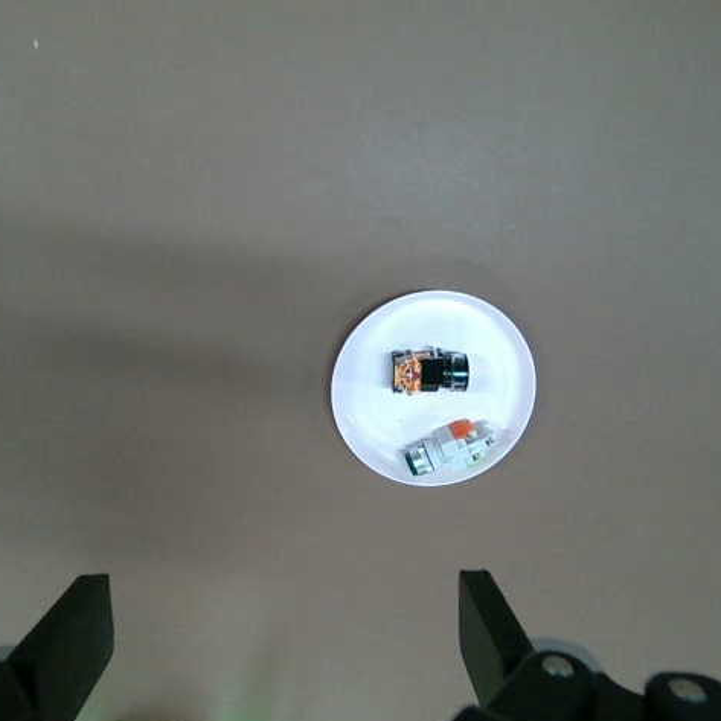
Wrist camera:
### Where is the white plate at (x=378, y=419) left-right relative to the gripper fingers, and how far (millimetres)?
From here, 66mm right.

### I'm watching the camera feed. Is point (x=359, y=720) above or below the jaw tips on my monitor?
Point (x=359, y=720) appears below the jaw tips in the photo.

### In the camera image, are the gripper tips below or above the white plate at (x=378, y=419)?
In the camera image, the gripper tips are below the white plate at (x=378, y=419).

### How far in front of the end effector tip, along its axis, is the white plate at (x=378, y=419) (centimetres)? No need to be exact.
Approximately 39cm.

